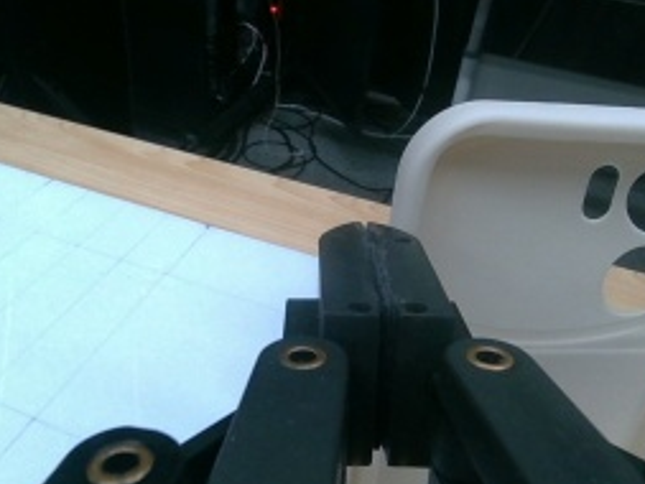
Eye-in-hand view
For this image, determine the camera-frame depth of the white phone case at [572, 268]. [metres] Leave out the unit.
0.120

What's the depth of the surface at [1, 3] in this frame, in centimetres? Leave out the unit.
127.5

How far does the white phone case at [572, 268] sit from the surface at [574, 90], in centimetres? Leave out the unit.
155.9

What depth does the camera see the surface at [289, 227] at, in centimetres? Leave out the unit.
37.3

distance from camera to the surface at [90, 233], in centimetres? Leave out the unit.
33.3

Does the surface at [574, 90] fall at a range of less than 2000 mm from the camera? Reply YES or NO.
YES

